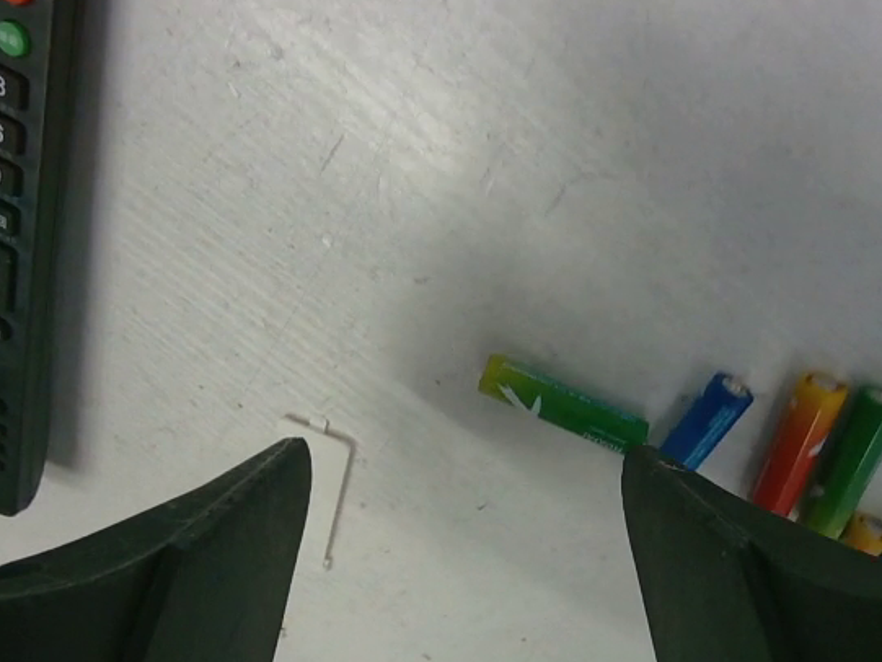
Lateral offset direction of the green battery at <514, 383> relative to the TCP: left or right? Right
Operator question: is the slim black remote to the gripper's left in this view? Yes
